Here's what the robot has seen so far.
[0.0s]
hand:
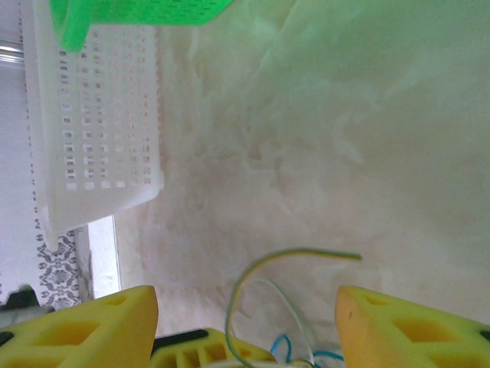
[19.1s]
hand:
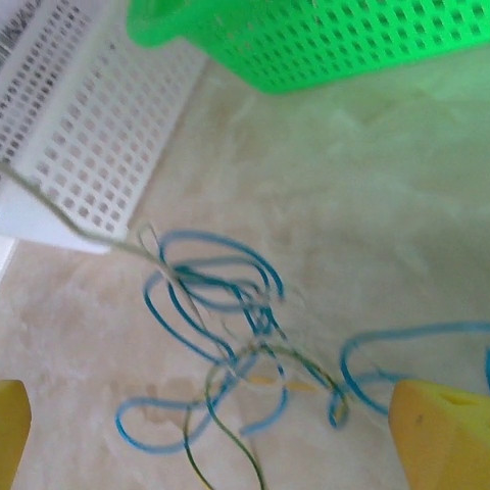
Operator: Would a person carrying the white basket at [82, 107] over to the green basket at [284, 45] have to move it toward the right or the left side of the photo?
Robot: right
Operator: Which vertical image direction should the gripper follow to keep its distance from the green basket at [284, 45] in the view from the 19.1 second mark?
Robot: down
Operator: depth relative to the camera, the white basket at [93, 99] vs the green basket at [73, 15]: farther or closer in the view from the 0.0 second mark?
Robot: farther
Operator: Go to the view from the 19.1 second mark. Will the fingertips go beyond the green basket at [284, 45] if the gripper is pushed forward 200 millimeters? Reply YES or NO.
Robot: YES
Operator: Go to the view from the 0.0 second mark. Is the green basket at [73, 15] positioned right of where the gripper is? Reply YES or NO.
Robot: NO
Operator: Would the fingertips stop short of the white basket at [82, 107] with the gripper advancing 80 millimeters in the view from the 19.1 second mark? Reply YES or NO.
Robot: YES
